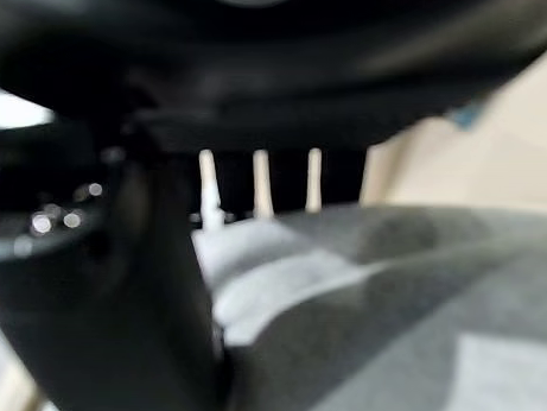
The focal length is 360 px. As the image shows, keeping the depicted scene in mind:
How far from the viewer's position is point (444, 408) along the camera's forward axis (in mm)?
71

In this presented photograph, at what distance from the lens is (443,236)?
0.299 ft

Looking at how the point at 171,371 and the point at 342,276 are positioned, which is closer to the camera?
the point at 171,371

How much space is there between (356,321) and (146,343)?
4.9cm

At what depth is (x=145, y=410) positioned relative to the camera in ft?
0.249

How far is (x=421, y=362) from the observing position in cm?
7.7

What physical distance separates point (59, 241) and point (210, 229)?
7.3 centimetres

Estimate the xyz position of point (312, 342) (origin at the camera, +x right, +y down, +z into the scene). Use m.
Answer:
(0.010, 0.035, 0.089)

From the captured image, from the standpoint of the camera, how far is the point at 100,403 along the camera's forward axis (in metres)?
0.072

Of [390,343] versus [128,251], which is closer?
[128,251]

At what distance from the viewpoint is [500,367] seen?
2.78 inches

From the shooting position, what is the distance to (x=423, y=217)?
97 mm

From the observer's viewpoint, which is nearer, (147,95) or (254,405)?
(147,95)

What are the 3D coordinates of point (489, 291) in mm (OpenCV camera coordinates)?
(48, 19, 77)

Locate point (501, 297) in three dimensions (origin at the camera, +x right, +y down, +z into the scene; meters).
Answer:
(0.049, 0.020, 0.076)

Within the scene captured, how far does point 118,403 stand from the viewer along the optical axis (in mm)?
73

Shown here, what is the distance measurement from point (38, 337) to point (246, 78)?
0.180 ft

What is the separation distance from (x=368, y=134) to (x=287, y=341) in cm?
5.5

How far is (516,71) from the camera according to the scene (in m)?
0.061

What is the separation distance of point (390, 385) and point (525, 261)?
4.1cm

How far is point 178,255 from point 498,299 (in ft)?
0.224
